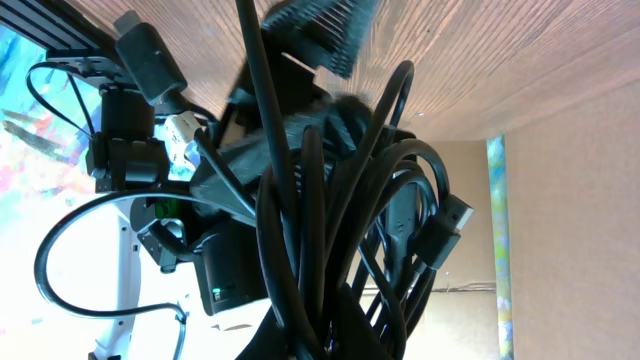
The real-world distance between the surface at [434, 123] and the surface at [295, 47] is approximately 61.6 centimetres.
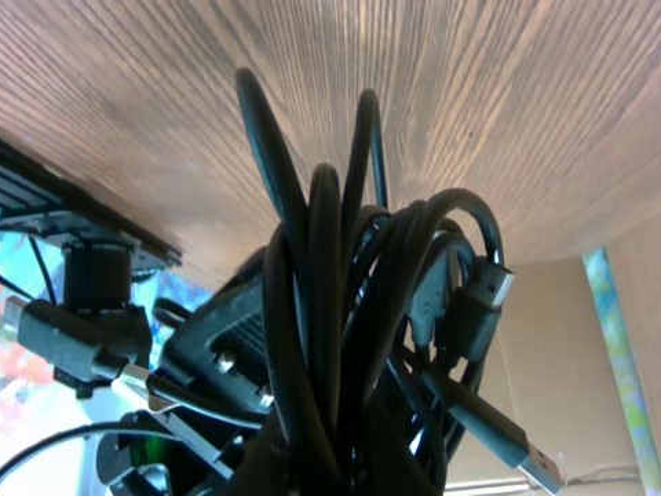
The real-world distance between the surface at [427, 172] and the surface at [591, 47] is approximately 18.7 centimetres.
